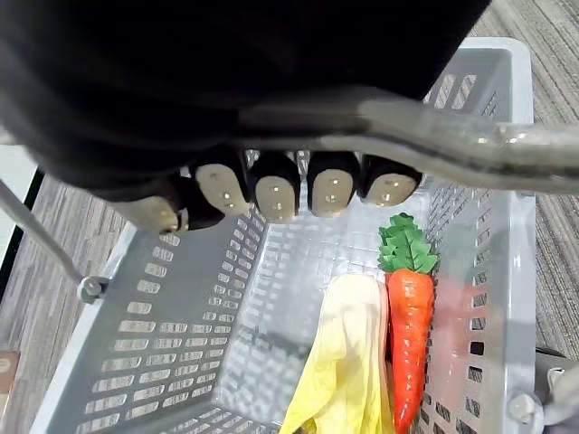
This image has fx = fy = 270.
Depth order question: does the spot at pixel [131, 414] come after the spot at pixel [440, 147] going away from the camera? Answer yes or no.
Answer:
Yes
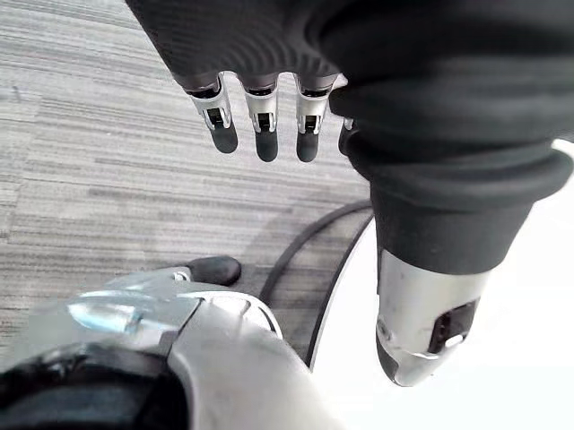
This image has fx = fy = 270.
Depth order question: does the spot at pixel [87, 89] come after the spot at pixel [494, 219] going away from the camera? Answer yes or no.
Answer:
Yes
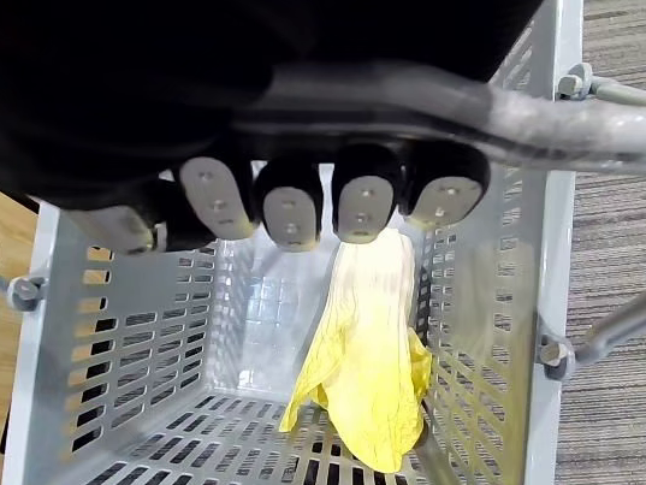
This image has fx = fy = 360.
Depth order question: does the spot at pixel [239, 427] come after the spot at pixel [354, 134] going away from the camera? Answer yes or no.
Answer:
Yes
